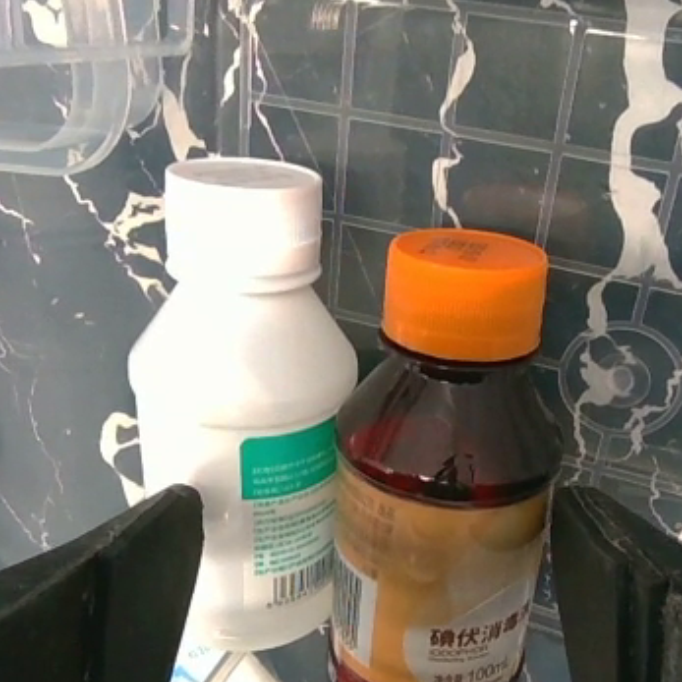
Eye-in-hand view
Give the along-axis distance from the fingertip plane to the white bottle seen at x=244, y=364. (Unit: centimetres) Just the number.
1.5
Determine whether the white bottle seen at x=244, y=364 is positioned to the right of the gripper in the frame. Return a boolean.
false
